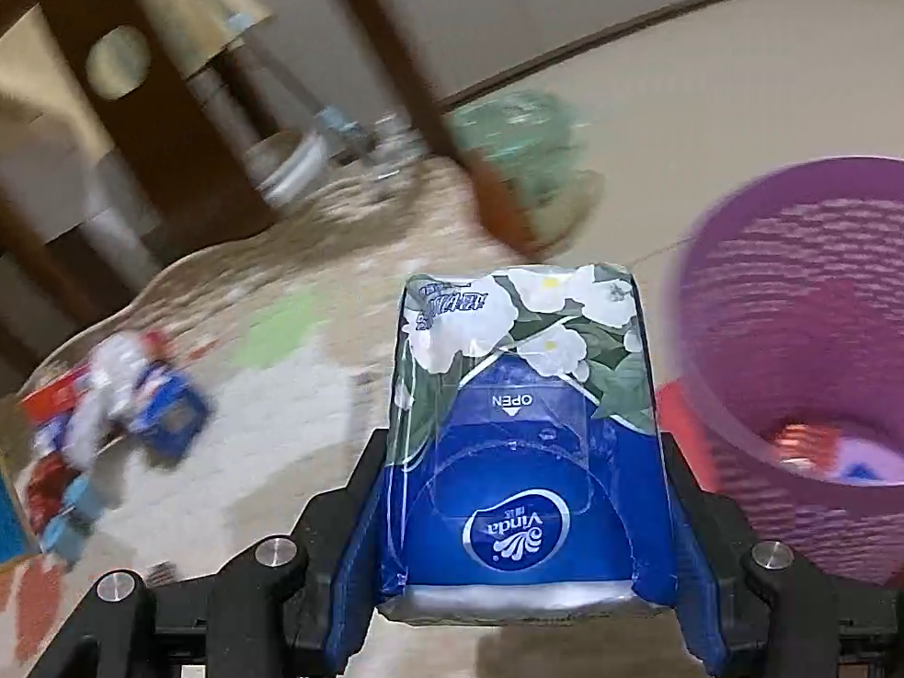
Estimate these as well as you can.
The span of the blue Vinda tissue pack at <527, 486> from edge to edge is 48mm.
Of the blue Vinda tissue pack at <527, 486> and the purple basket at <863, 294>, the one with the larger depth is the purple basket.
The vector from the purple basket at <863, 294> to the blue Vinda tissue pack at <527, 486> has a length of 342mm.
